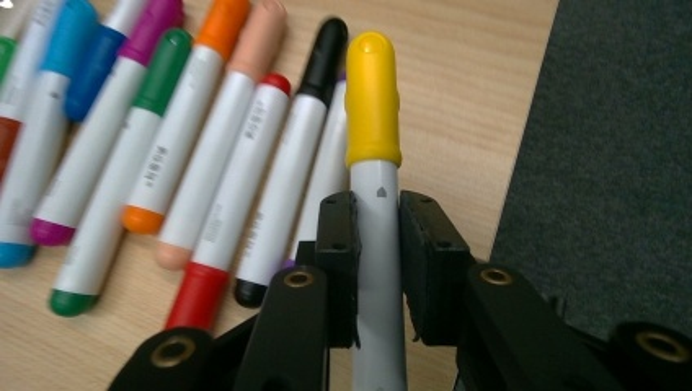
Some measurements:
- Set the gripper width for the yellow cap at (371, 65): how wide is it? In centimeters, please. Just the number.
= 1.6
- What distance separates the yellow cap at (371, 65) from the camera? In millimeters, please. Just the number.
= 113
